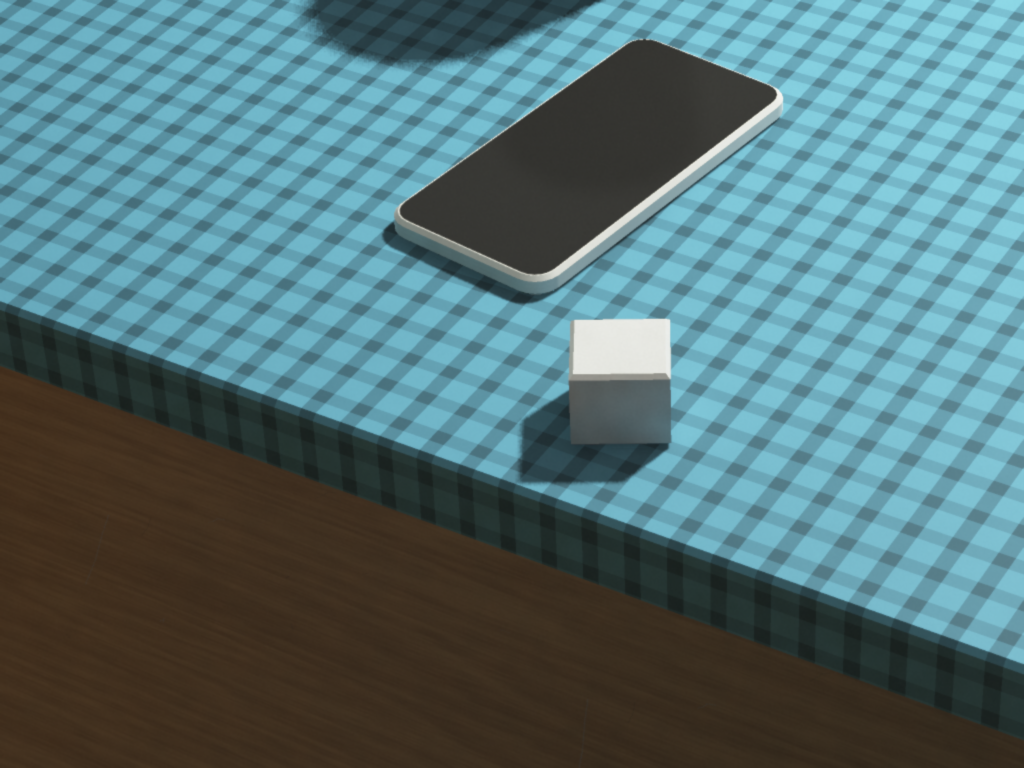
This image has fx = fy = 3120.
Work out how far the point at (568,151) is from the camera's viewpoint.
Looks like 110.9 cm.

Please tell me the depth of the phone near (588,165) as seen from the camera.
Estimated at 110.2 cm.

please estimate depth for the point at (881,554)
94.6 cm, roughly.

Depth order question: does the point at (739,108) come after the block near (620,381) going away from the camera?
yes

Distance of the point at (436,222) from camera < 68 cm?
no

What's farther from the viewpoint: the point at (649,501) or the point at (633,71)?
It's the point at (633,71).

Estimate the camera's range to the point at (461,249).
Roughly 106.7 cm.

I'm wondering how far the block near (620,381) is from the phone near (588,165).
They're about 14.8 cm apart.

